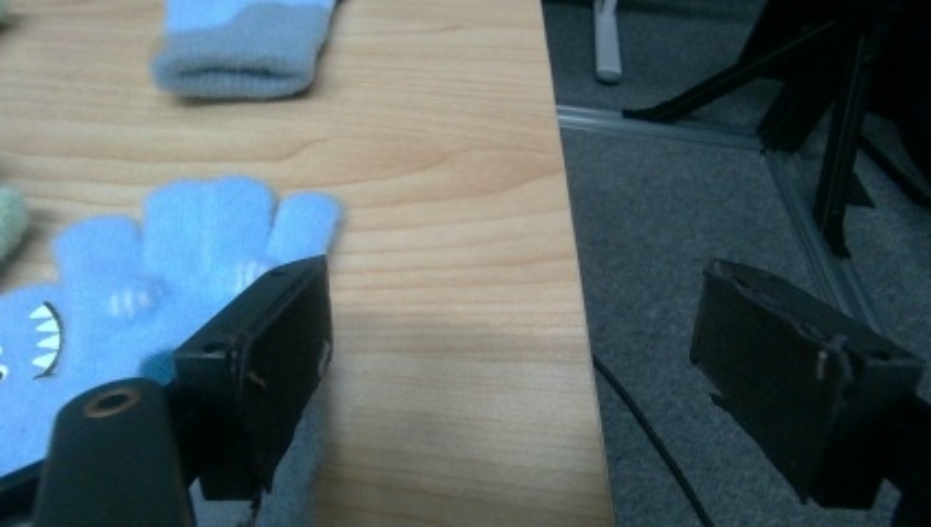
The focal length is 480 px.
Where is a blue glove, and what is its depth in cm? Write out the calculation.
Location: (247, 42)
Opposite edges: (161, 49), (321, 49)
Apparent span = 321 - 161 = 160 px
Physical span ≈ 5.8 cm
Depth = focal length × physical span / apparent span = 480 × 5.8 / 160 = 17.4 cm
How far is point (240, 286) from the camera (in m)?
0.12
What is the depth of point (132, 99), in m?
0.18
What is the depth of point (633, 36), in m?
1.52
